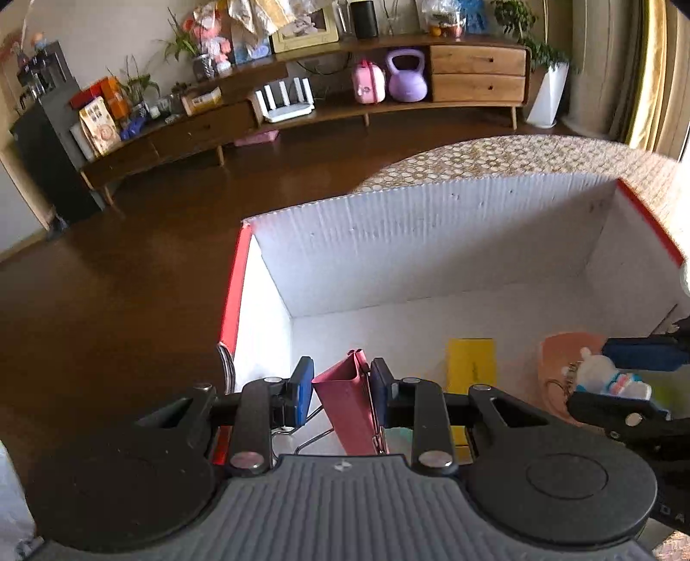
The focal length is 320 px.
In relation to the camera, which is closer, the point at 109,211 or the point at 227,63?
the point at 227,63

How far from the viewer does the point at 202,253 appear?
1.175 meters

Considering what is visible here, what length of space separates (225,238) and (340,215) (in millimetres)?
1118

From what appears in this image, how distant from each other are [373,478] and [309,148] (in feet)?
5.288

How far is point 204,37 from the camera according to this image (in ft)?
3.749

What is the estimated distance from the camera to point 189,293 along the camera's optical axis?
1.068 metres

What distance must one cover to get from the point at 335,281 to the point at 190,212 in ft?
4.498

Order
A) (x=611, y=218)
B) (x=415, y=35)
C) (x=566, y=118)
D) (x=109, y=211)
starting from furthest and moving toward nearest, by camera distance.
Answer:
(x=109, y=211) > (x=566, y=118) > (x=415, y=35) > (x=611, y=218)

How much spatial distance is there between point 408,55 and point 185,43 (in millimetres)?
1087

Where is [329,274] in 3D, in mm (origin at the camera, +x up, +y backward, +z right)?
(9, -230, -9)

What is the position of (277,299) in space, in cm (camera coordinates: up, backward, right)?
(-0.9, -22.9, -4.7)

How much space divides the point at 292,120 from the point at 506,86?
3.481ft

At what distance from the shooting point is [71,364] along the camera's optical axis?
947mm

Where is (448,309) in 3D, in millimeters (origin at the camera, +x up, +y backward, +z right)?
(-17, -246, 84)

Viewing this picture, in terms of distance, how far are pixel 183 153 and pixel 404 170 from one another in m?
1.480

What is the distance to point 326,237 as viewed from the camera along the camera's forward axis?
205mm

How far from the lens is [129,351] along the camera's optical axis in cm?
95.4

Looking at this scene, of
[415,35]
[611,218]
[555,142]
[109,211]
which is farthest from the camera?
[109,211]

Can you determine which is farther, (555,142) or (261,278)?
(555,142)

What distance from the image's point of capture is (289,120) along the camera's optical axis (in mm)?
1403

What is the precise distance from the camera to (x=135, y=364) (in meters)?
0.920

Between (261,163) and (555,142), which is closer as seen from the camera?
(555,142)

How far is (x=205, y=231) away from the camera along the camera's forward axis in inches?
49.44
